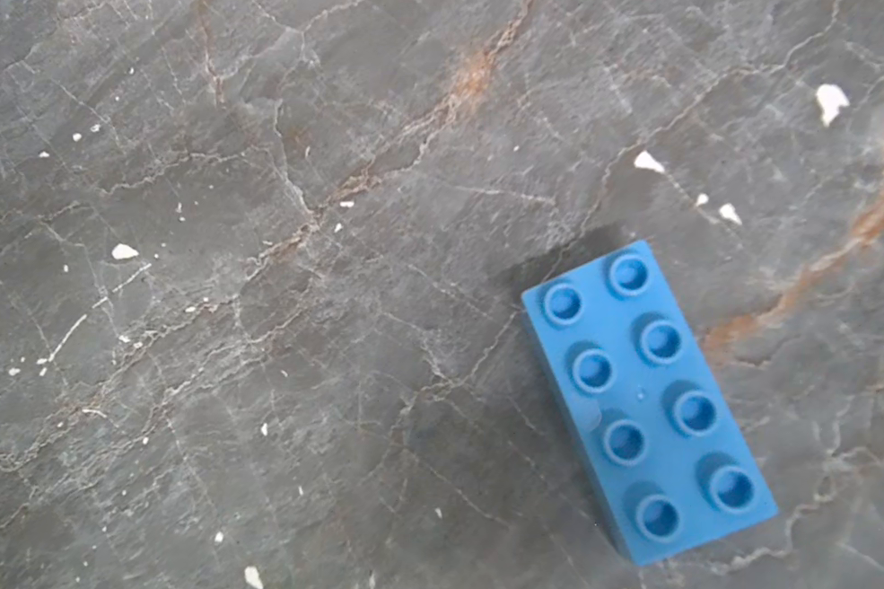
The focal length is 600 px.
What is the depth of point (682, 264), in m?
0.160
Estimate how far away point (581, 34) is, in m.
0.178
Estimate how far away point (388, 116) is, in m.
0.186
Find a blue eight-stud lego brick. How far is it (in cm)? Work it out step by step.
Location: (652, 405)
Endpoints: (573, 439), (712, 374)
Size in pixels = sqrt((712 - 573)^2 + (439 - 374)^2) = 153 px
True size ≈ 3.3 cm
Distance = focal length * true size / size in pixels = 600 * 3.3 / 153 = 12.9 cm
